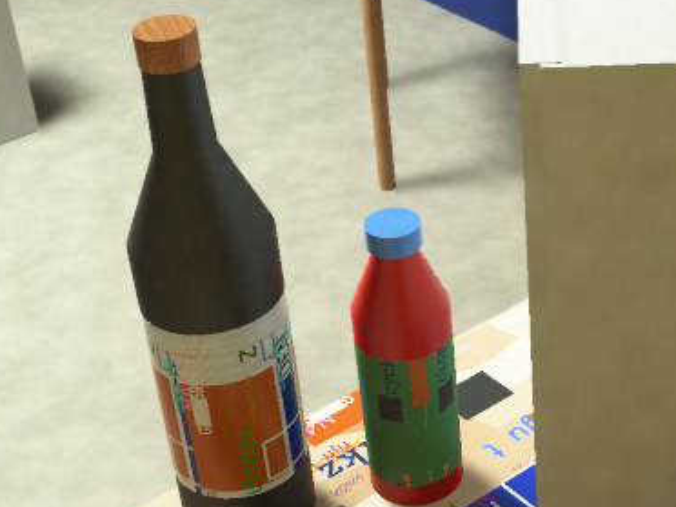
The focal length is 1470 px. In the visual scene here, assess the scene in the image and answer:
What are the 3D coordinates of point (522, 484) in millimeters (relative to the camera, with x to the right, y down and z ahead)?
(107, 134, 848)

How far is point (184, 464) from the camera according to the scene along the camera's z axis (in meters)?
0.81

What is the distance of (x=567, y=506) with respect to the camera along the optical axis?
715 mm

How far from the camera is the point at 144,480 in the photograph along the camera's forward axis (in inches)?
76.52

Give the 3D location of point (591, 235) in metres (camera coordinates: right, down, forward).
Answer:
(0.109, -0.008, 0.628)

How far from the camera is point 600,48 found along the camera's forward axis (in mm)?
596

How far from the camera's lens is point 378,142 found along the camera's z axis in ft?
8.04

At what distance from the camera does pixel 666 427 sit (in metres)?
0.68

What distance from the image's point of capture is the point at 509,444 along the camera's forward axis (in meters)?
0.88

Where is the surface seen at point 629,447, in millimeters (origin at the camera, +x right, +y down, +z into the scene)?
(139, 93, 691)

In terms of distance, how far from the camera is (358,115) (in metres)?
2.74

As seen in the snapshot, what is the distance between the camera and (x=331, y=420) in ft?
3.01
